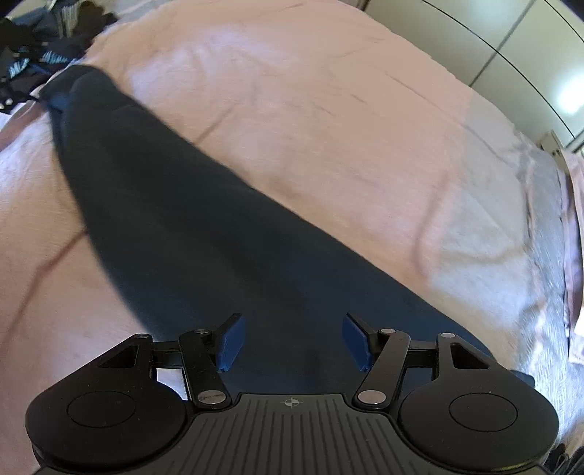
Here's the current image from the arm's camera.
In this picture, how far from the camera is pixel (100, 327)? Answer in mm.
198 millimetres
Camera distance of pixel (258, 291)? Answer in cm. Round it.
24 centimetres
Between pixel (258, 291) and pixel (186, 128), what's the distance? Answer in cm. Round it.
22 centimetres
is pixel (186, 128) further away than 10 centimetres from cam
Yes
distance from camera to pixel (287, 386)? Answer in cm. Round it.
21 centimetres
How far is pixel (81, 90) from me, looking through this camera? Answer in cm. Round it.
29 centimetres
